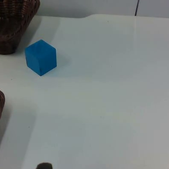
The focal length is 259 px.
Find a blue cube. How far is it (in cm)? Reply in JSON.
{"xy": [40, 57], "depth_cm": 53.8}
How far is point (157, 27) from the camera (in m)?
0.69
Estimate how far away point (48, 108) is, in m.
0.51
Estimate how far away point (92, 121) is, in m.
0.49
